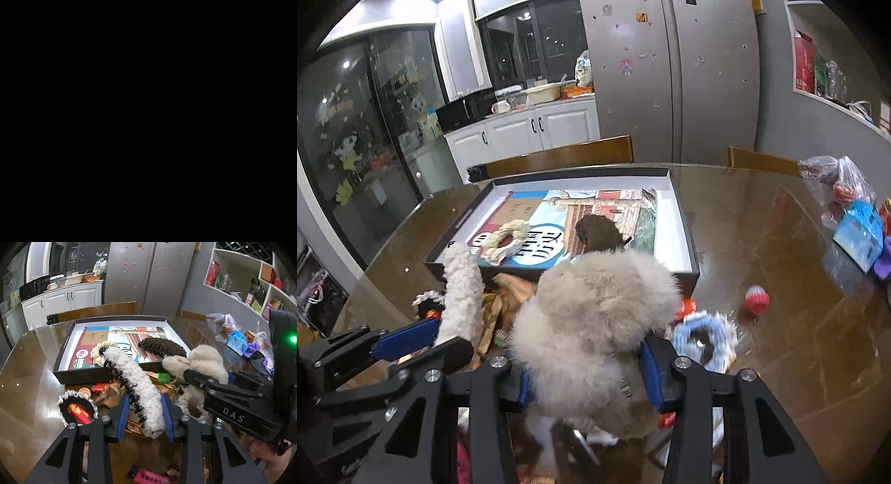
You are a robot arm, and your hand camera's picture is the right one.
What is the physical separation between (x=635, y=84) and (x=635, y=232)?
1.012 metres

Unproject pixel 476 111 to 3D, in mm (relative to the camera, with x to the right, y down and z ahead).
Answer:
(-872, -1127, 1337)

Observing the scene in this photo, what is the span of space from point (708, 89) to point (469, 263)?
1246 millimetres

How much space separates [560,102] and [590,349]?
1651 mm

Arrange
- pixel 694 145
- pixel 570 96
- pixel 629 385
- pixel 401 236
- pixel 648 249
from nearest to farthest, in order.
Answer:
pixel 629 385 < pixel 648 249 < pixel 401 236 < pixel 694 145 < pixel 570 96

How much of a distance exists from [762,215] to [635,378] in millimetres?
335

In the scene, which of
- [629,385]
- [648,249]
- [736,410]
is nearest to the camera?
[736,410]

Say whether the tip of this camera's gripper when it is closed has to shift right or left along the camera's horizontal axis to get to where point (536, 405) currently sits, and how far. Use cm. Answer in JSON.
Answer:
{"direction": "left", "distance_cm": 2.2}

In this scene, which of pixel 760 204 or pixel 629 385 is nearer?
pixel 629 385

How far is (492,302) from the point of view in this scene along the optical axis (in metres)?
0.207

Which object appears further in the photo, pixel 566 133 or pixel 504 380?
pixel 566 133

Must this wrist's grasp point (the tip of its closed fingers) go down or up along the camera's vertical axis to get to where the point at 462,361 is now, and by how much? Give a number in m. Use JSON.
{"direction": "down", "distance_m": 0.021}

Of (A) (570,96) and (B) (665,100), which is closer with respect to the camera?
(B) (665,100)

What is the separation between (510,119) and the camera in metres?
1.400

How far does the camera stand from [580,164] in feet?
1.783

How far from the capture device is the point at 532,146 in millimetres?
1549

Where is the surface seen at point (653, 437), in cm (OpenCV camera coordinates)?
(4.6, 13.1, 12.4)

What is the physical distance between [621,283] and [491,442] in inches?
2.81

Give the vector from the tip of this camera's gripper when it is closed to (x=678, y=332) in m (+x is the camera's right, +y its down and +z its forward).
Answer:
(0.070, 0.024, 0.039)

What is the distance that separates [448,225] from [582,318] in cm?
40.9

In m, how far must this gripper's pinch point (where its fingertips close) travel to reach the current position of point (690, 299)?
0.123

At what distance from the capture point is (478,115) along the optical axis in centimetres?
136.9

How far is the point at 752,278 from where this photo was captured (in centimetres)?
20.6

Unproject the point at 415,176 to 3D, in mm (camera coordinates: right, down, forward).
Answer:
(-1401, -650, 1354)

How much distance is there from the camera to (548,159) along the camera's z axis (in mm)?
548

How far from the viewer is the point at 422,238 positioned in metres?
0.365

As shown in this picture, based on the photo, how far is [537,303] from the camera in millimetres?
88
